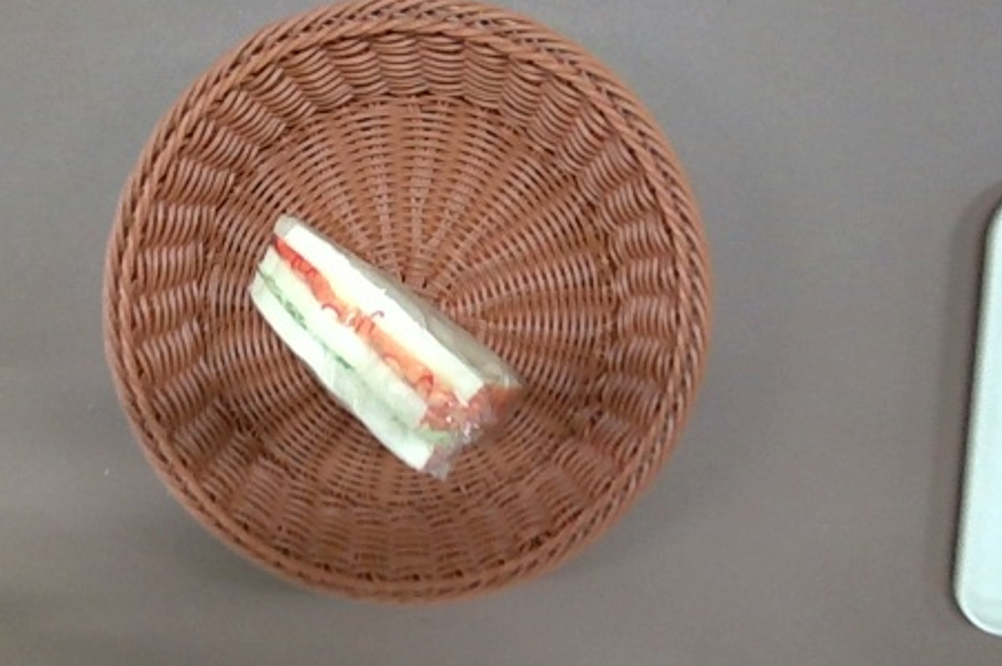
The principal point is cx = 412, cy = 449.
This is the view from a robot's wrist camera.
Express the location of the sandwich relative to the camera as a 3D vector in centimetres, with the axes being x right, y down, z forward. (-1.7, -4.5, 37.4)
